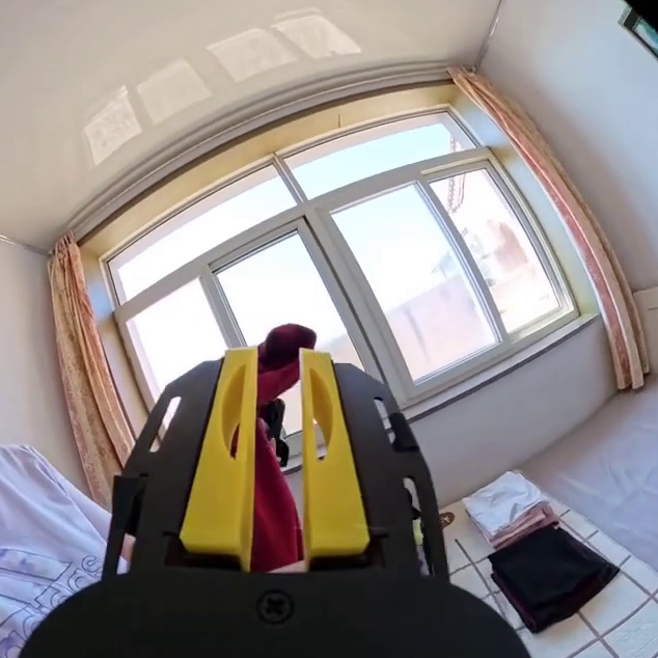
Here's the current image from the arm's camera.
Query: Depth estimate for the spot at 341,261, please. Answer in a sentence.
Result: The distance between the camera and the spot at 341,261 comes out to 6.3 ft.
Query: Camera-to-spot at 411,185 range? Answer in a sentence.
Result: The camera sees the spot at 411,185 at a depth of 6.7 ft.
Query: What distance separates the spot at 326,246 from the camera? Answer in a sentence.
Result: The spot at 326,246 lies at roughly 6.3 ft from the camera.
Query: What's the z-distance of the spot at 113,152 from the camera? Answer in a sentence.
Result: The camera sees the spot at 113,152 at a depth of 4.6 ft.
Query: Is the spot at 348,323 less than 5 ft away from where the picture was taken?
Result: nope
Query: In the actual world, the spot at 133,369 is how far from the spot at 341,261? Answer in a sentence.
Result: Between the spot at 133,369 and the spot at 341,261, the distance is 5.6 ft.
